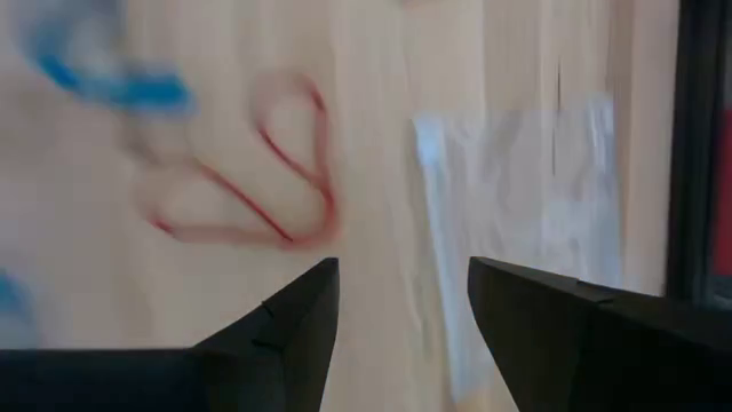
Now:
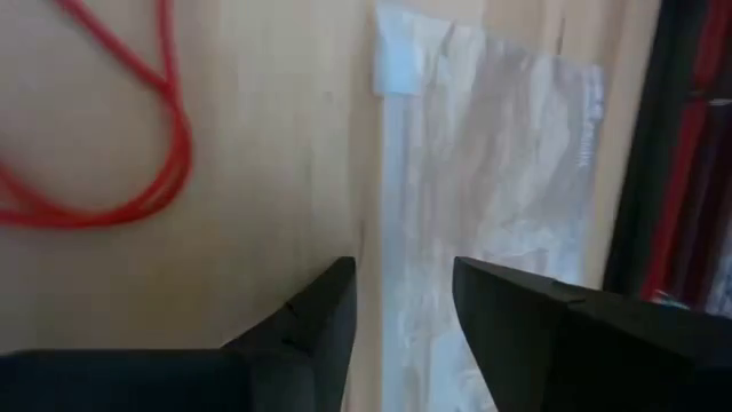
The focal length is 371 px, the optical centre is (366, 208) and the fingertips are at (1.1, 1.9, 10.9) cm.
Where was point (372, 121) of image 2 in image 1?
[421, 176]
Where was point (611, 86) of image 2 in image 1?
[629, 101]
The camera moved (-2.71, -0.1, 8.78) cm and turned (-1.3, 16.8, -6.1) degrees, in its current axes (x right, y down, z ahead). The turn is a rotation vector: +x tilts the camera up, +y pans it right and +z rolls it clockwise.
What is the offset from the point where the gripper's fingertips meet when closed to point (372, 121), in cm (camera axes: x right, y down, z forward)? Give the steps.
Same point in image 1: (421, 176)
Lens distortion: small
With the camera's turn undone = (421, 176) rotated by (1.3, -16.8, 6.1) degrees = (315, 168)
Shift in x = 315 − 372 = -57 px
Pixels from centre = 315 − 366 = -51 px
Depth = (focal length × move right − pixels from centre × move ahead) ÷ shift = (371 × (-2.71) − (-51) × 8.78) ÷ (-57) = (-1005.41 − (-447.78)) ÷ (-57) = -557.63 ÷ (-57) = 9.8 cm
Right of the camera = (x − centre x) × depth ÷ focal length = (372 − 366) × 9.8 ÷ 371 = 0.2 cm
Down from the camera = (y − centre y) × depth ÷ focal length = (121 − 208) × 9.8 ÷ 371 = -2.3 cm
From the fingertips = (right, down, depth) − fingertips = (0.2, -2.3, 9.8) − (1.1, 1.9, 10.9) = (-0.9, -4.2, -1.1) cm
Would closing now pinch that exact spot? no
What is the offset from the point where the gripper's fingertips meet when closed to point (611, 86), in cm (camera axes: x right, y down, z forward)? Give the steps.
Same point in image 1: (629, 101)
Lens distortion: small
With the camera's turn undone = (629, 101) rotated by (1.3, -16.8, 6.1) degrees = (500, 127)
Shift in x = 500 − 611 = -111 px
Pixels from centre = 500 − 366 = 134 px
Depth = (focal length × move right − pixels from centre × move ahead) ÷ shift = (371 × (-2.71) − 134 × 8.78) ÷ (-111) = (-1005.41 − 1176.52) ÷ (-111) = -2181.93 ÷ (-111) = 19.7 cm
Right of the camera ≈ 13.1 cm
Down from the camera ≈ -6.6 cm
From the fingertips = (right, down, depth) − fingertips = (13.1, -6.6, 19.7) − (1.1, 1.9, 10.9) = (12.0, -8.5, 8.8) cm
Would closing now pinch that exact spot? no
